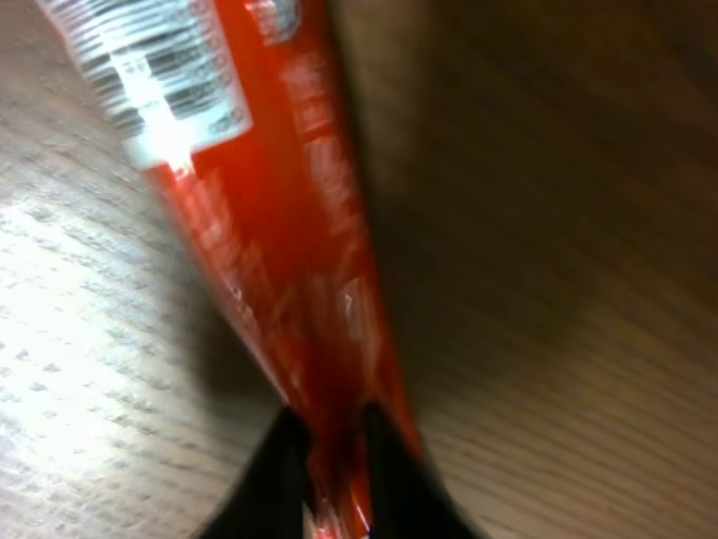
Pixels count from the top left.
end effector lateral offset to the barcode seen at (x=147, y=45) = left by 2.4 cm
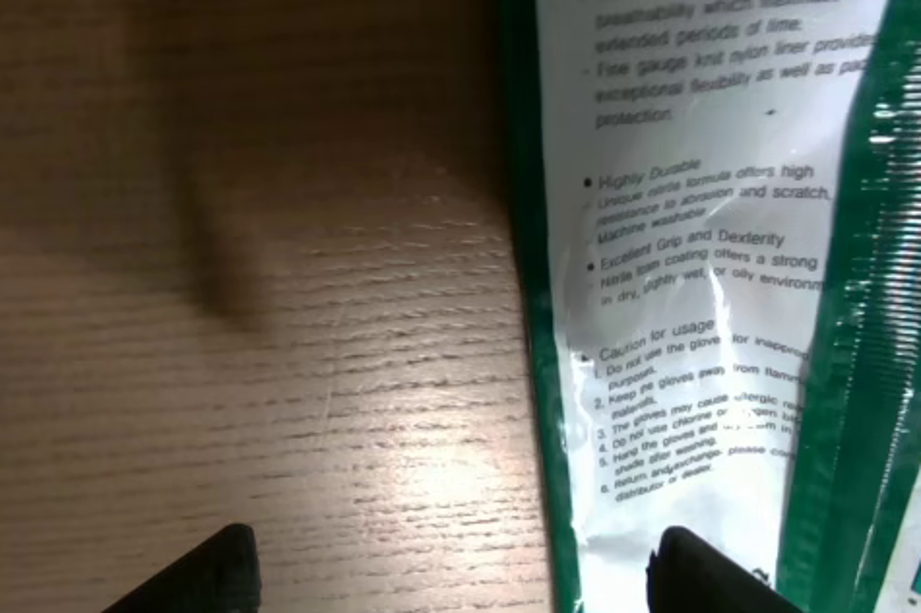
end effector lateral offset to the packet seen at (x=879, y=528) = right by 10.0 cm
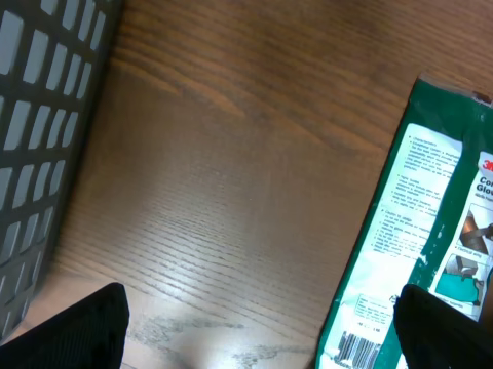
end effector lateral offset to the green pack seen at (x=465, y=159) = right by 18.1 cm
